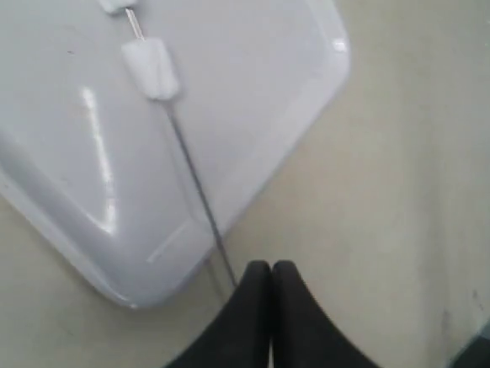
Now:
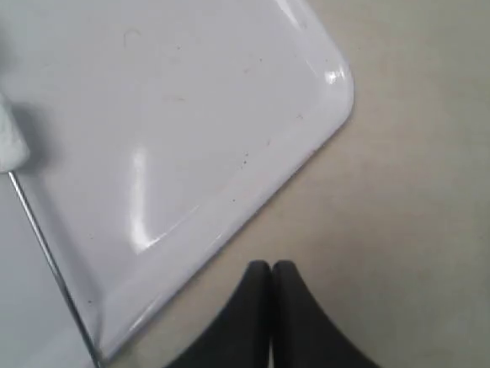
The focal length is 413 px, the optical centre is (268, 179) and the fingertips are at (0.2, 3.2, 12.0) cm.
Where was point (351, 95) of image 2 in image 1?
[349, 64]
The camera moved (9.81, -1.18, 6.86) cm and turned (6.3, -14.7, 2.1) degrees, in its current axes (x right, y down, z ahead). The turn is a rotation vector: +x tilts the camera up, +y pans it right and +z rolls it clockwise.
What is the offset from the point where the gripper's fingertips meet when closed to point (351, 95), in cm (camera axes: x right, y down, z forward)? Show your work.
Match in image 1: (349, 64)
Lens distortion: small
Without the rotation = (349, 64) rotated by (-6.3, 14.7, -2.1) degrees = (460, 99)
Parallax in x = 460 - 351 = 109 px
Pixels from centre = 460 - 268 = 192 px
Depth = (focal length * move right - pixels from centre * move ahead) / parallax = (413 * 9.81 - 192 * 6.86) / 109 = (4051.53 - 1317.12) / 109 = 2734.41 / 109 = 25.1 cm
Right of the camera = (x - centre x) * depth / focal length = (351 - 268) * 25.1 / 413 = 5.0 cm
Down from the camera = (y - centre y) * depth / focal length = (95 - 179) * 25.1 / 413 = -5.1 cm
From the fingertips = (right, down, depth) - fingertips = (5.0, -5.1, 25.1) - (0.2, 3.2, 12.0) = (4.8, -8.3, 13.1) cm
Would closing now pinch that exact spot? no
